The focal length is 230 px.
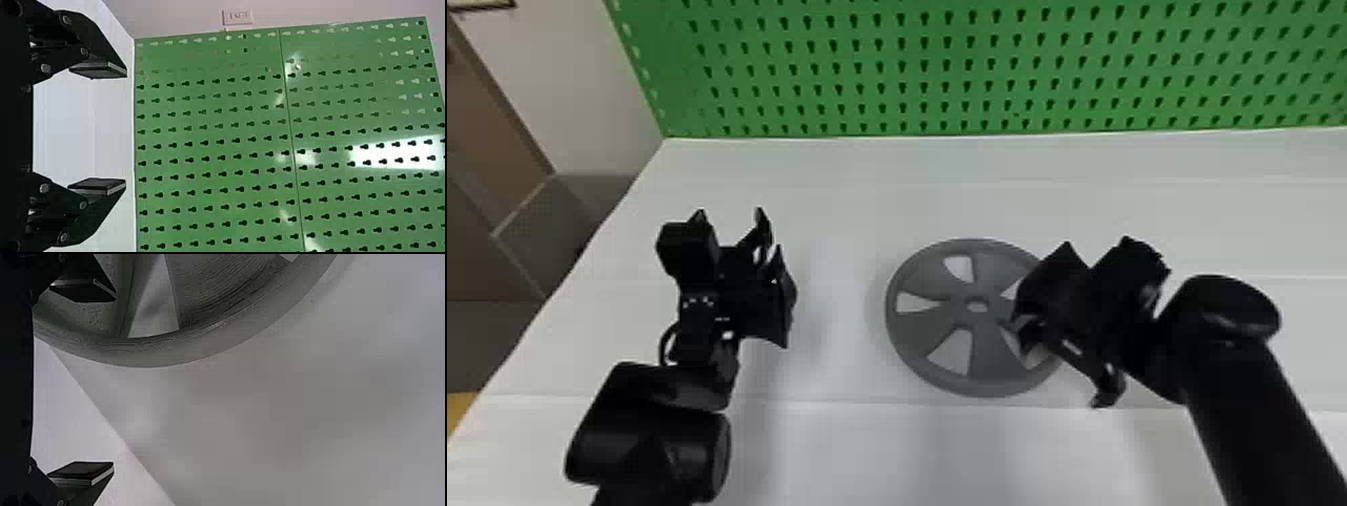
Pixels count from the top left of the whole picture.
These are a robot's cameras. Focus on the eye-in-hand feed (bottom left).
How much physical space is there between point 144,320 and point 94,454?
111 millimetres

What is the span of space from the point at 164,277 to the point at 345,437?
176mm

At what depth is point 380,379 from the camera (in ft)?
0.492

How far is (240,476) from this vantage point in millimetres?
158

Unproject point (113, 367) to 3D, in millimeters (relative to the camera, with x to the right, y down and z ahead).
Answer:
(-87, -12, 179)

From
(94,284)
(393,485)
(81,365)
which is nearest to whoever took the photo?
(94,284)

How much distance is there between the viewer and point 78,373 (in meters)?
0.183

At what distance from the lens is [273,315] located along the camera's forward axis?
135 mm

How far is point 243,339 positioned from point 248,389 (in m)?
0.038

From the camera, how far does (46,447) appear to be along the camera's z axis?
7.14 inches

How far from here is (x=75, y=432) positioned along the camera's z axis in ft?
0.586

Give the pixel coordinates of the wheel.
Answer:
[220, 327]

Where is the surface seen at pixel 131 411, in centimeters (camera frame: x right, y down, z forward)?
(-7.0, 2.2, 17.3)

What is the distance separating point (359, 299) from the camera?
6.16 inches

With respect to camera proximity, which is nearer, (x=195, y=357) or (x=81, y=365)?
(x=195, y=357)

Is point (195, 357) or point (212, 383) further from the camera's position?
point (212, 383)

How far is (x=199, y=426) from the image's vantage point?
0.165m

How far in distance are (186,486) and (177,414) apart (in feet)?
0.169
